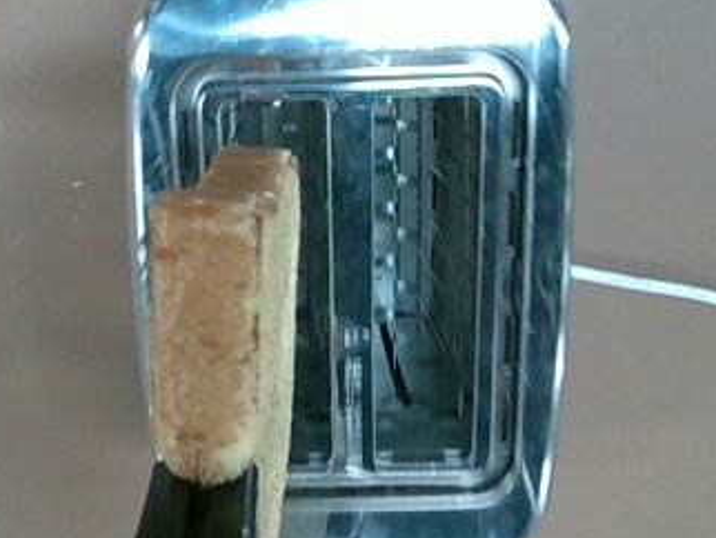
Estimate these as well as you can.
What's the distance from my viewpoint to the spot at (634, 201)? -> About 0.493 metres.
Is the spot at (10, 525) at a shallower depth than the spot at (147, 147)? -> no
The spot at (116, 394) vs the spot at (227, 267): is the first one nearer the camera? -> no
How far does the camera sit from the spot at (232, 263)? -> About 0.147 metres from the camera.
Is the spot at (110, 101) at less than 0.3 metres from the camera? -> no
